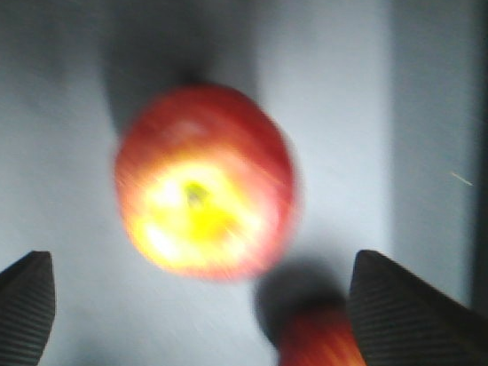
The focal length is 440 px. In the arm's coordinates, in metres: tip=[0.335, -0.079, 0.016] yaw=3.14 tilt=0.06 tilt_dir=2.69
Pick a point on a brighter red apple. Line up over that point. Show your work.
Brighter red apple: at (205, 180)
Where the gripper would land: (197, 224)
Gap right in the picture ≈ 0.003 m
Gap up in the picture ≈ 0.016 m
Picture right, in the arm's axes = (cos(yaw), sin(yaw)) = (cos(3.14), sin(3.14)) = (-1.000, 0.002)
Picture up, in the arm's axes = (-sin(yaw), cos(yaw)) = (-0.002, -1.000)
Move = gap right × picture right + gap up × picture up = 0.003 × (-1.000, 0.002) + 0.016 × (-0.002, -1.000) = (-0.003, -0.016) m
Goal = tip + move = (0.335, -0.079) + (-0.003, -0.016) = (0.332, -0.095) m
Length of the move = √((-0.003)² + (-0.016)²) = 0.016 m
Lined up before moving (within 0.02 m)? 0.016 < 0.02, so yes
